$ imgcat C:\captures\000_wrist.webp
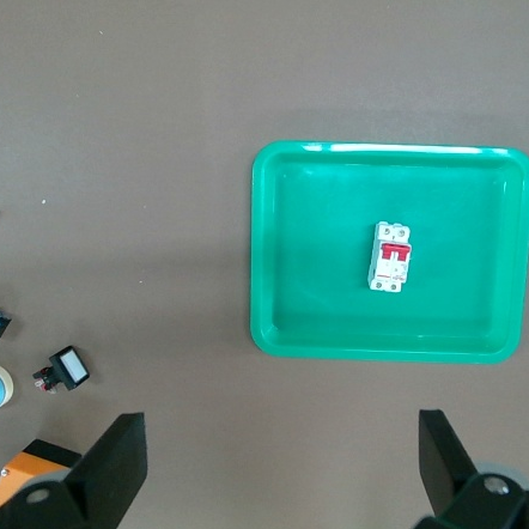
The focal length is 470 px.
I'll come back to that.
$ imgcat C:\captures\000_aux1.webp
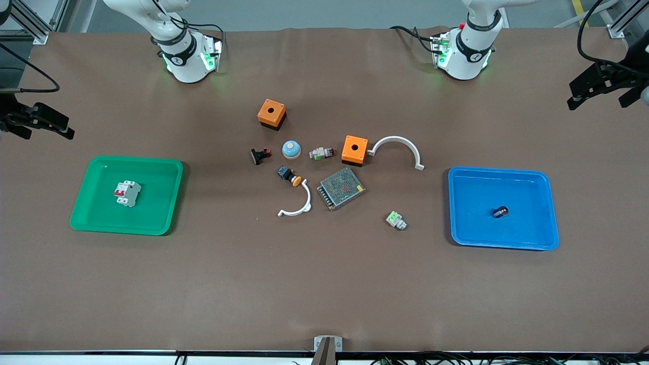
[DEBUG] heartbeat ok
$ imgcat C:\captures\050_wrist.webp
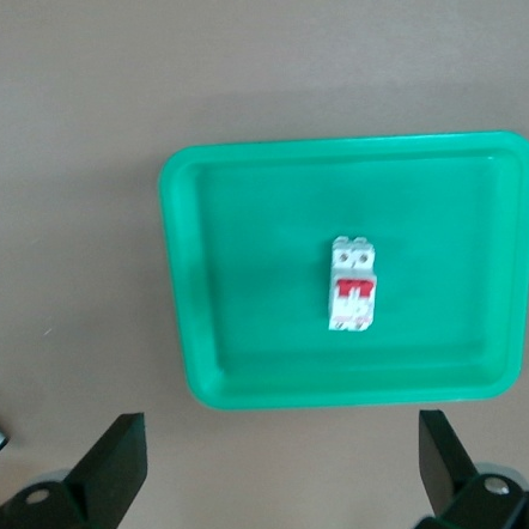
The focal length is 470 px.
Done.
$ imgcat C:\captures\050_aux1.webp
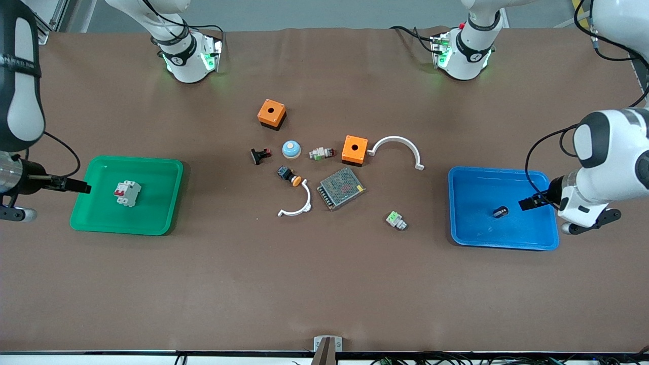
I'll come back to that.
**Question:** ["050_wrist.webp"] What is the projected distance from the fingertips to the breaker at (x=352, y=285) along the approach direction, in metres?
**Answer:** 0.229 m in the pointing direction.

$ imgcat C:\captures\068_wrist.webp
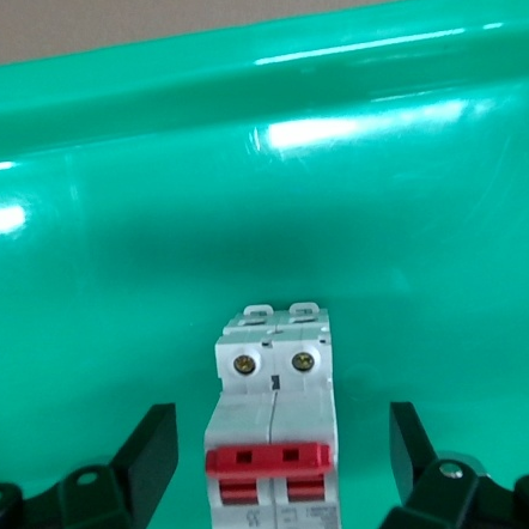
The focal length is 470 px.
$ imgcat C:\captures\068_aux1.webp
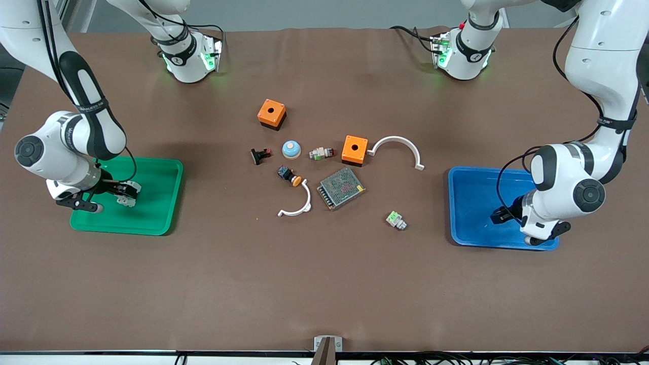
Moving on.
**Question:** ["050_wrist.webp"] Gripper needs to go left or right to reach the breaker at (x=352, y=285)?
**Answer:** Right, that's it.

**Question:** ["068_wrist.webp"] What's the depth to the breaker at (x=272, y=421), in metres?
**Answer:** The camera is 0.130 m from the breaker at (x=272, y=421).

